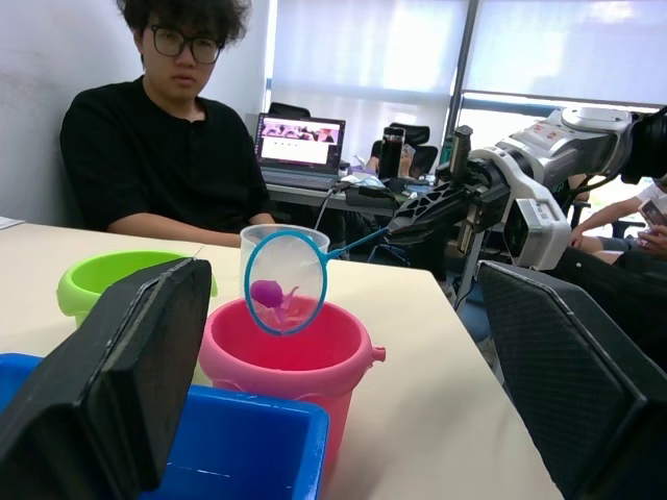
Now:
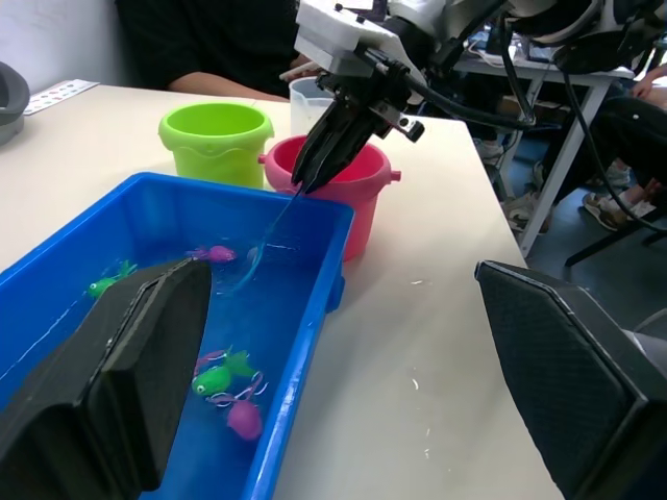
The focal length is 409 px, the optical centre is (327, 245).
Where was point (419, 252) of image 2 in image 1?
[406, 449]
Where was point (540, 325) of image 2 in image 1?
on the gripper
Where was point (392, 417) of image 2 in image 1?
out of view
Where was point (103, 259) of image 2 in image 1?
out of view
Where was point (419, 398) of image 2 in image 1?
out of view
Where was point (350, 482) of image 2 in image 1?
out of view
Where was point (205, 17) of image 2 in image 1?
[159, 161]
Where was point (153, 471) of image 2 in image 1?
on the gripper
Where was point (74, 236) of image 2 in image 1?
out of view
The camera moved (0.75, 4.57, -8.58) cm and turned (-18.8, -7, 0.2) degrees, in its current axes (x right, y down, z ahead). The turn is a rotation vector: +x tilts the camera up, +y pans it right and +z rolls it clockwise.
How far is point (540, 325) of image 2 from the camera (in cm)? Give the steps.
In image 1: it moves with the camera, so can't triangulate
Depth: about 7.4 cm
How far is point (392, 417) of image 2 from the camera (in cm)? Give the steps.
In image 1: out of view, so can't triangulate
Depth: about 27.9 cm
